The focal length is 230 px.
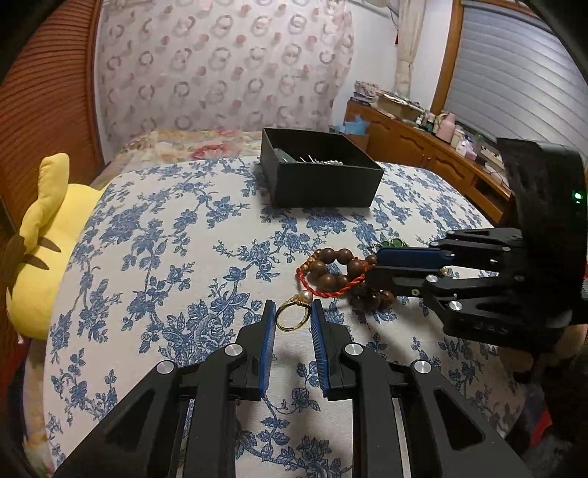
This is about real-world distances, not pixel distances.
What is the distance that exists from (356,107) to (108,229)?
2316mm

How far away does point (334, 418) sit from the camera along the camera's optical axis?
0.110 metres

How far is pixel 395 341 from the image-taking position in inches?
6.04

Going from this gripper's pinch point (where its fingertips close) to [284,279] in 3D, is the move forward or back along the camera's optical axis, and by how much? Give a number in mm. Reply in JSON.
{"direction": "forward", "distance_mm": 52}

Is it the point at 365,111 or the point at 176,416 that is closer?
the point at 176,416

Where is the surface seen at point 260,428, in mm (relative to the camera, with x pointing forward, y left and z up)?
(101, 20, -104)

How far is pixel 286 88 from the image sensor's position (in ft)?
5.494

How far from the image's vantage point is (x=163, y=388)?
54 millimetres

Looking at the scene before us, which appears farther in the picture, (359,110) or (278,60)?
(359,110)

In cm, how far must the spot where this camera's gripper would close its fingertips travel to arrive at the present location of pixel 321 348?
4.8

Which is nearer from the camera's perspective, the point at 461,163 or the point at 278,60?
the point at 461,163

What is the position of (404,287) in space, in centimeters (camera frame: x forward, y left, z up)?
(12.9, -6.9, -2.4)

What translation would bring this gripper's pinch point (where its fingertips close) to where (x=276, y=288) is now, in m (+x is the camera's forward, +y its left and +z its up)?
(0.044, 0.014, 0.005)

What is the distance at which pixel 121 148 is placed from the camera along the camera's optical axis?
147.7 cm

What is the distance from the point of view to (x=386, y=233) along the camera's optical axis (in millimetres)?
249

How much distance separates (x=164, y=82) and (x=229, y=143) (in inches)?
43.69

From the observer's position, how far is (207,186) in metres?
0.264

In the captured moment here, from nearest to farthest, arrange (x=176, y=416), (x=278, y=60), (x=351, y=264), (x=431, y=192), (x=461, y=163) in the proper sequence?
(x=176, y=416) < (x=351, y=264) < (x=431, y=192) < (x=461, y=163) < (x=278, y=60)

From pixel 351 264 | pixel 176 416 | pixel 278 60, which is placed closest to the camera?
pixel 176 416

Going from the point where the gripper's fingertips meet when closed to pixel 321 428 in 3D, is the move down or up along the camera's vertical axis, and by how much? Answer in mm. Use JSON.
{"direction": "down", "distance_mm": 73}

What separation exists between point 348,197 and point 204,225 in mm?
164

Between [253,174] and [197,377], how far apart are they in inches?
10.98

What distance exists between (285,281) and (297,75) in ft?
7.046

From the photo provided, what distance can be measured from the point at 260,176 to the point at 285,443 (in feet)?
0.976

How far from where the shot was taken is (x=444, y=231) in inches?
11.00

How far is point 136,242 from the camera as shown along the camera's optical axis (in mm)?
183

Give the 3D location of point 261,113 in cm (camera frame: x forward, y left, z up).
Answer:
(180.1, 30.0, 125.8)
